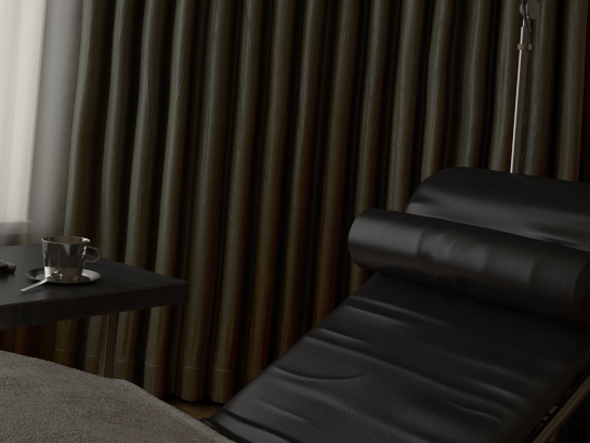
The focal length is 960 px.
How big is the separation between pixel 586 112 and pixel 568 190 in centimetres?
113

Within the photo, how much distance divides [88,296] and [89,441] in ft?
2.43

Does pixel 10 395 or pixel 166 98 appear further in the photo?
pixel 166 98

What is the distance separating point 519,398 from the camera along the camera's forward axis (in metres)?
1.61

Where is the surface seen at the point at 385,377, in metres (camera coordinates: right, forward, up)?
(0.16, 1.78, -0.28)

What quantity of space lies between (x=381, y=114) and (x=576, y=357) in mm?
1338

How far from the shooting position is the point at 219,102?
110 inches

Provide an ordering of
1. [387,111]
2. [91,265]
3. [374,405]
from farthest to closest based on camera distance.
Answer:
[387,111] → [91,265] → [374,405]

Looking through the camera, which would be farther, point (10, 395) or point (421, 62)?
point (421, 62)

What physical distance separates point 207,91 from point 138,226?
17.6 inches

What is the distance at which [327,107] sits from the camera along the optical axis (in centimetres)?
288

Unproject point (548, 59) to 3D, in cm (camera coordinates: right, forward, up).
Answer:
(73, 271, 46)

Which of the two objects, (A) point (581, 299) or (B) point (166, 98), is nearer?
(A) point (581, 299)

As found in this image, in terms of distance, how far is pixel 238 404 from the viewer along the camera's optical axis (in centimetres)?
186

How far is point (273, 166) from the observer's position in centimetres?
283

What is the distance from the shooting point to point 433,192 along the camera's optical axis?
2090mm

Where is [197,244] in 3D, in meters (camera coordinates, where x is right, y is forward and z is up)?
(-0.29, 2.85, -0.06)

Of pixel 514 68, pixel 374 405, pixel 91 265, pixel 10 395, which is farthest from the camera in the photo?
pixel 514 68

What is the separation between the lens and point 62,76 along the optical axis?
2.92 m

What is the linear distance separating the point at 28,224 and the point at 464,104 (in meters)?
1.35

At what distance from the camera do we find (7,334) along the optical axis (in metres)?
2.98

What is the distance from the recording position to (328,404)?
1.78 meters

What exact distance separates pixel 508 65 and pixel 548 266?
1191 millimetres
